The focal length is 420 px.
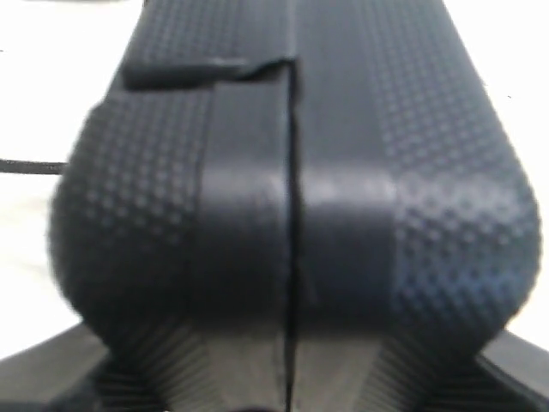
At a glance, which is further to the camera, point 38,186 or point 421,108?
point 38,186

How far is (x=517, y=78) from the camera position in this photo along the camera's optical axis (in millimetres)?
567

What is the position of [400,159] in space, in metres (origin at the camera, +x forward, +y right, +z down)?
(0.050, 0.015, -0.004)

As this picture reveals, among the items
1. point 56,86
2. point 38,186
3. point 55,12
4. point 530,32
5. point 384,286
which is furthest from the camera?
point 530,32

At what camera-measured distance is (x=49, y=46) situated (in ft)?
1.137

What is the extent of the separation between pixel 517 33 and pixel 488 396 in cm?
57.4

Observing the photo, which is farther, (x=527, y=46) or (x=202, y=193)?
(x=527, y=46)

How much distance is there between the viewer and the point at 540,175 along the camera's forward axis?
0.455m

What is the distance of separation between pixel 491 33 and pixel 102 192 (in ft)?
1.926

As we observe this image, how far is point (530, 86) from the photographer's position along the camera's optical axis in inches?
22.57

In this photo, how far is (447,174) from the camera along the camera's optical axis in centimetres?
4.9

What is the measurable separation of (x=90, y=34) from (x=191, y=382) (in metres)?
0.383

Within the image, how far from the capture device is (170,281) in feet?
0.161

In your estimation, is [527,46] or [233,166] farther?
[527,46]

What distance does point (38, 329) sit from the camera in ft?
0.711

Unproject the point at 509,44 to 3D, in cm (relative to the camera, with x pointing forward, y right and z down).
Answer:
(53.2, 29.4, -18.1)

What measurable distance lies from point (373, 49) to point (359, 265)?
2.9 cm

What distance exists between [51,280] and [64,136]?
0.358ft

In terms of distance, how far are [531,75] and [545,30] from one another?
67 mm

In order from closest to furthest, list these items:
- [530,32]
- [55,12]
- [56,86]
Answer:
1. [56,86]
2. [55,12]
3. [530,32]

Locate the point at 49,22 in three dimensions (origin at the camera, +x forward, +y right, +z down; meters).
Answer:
(0.365, -0.192, -0.143)

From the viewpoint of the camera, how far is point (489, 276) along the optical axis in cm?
4.9

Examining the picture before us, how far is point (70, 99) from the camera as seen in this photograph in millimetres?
318
